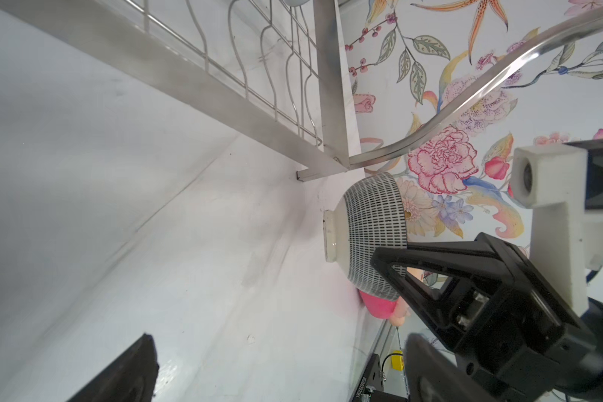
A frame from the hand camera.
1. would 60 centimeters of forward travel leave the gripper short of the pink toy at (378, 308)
No.
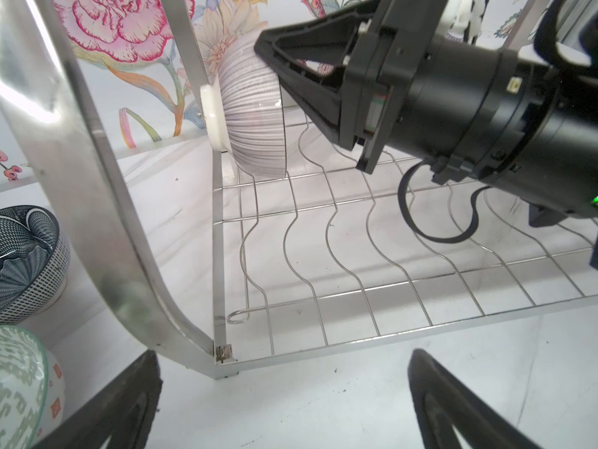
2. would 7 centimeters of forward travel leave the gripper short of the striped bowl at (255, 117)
Yes.
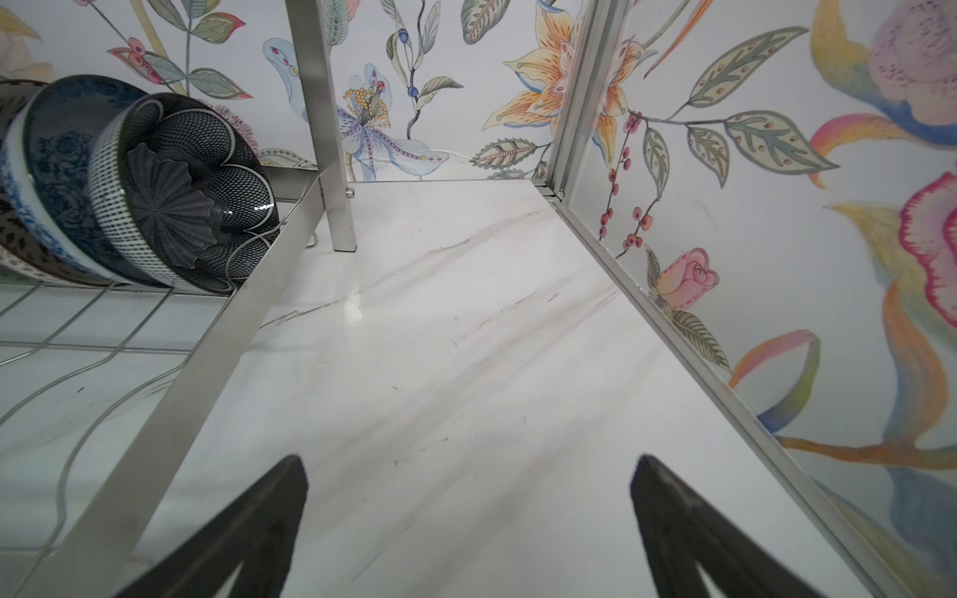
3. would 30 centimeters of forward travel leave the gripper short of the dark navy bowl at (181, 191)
No.
